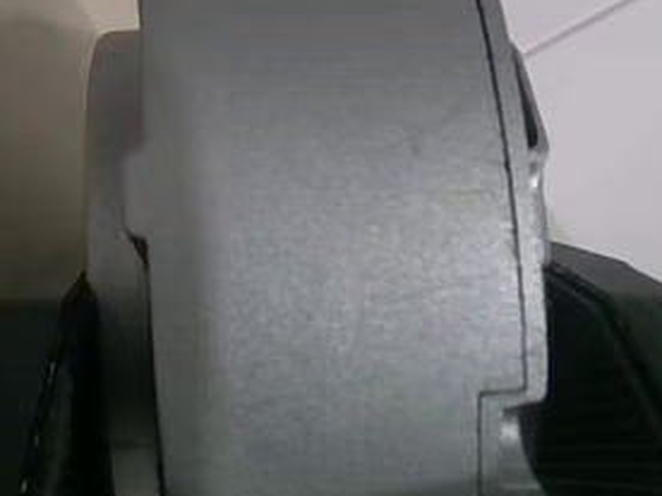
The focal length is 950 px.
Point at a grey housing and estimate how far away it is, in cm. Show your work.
Position in the image: (317, 142)
Edge pixels: (97, 293), (541, 286)
Size in the image = √((541 - 97)² + (293 - 286)²) = 444 px
Actual size ≈ 3.6 cm
Depth = focal length × actual size / size in the image = 950 × 3.6 / 444 = 7.7 cm
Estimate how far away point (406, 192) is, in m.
0.072
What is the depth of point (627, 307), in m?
0.075
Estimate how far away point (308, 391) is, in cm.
6.8
